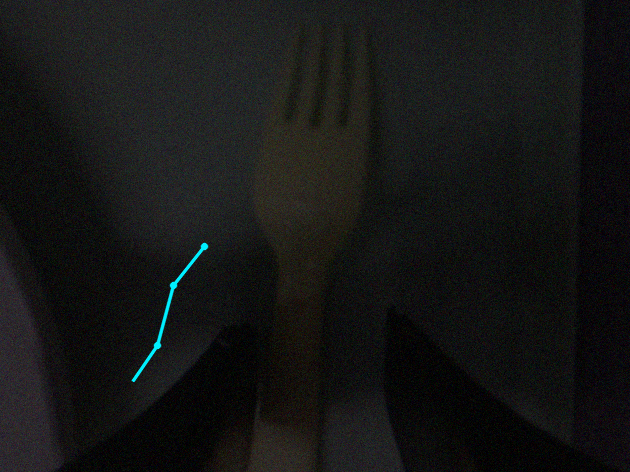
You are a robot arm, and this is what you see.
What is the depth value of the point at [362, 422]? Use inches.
5 in.
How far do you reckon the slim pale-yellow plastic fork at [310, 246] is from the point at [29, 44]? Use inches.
3 in.
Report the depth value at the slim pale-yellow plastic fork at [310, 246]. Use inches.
5 in.
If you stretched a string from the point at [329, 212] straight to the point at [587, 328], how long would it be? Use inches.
3 in.
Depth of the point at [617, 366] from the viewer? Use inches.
5 in.
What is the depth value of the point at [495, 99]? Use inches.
5 in.
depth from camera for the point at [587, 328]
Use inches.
5 in.
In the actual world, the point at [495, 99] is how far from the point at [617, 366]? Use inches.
3 in.
